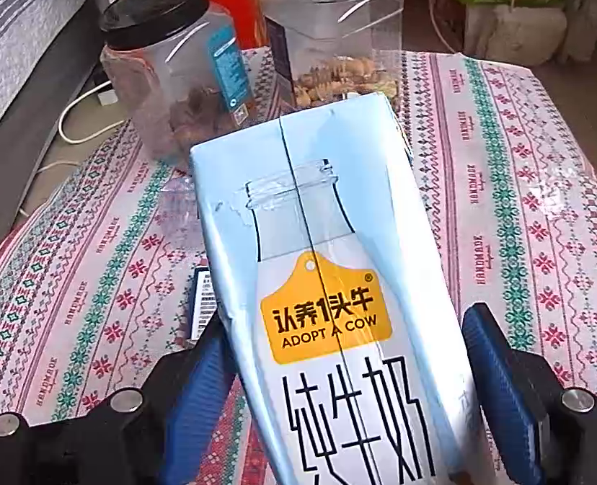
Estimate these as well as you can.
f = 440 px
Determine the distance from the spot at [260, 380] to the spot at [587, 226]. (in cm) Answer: around 31.2 centimeters
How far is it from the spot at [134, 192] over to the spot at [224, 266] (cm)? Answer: around 34.1 centimeters
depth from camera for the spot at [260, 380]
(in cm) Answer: around 9.5 centimeters
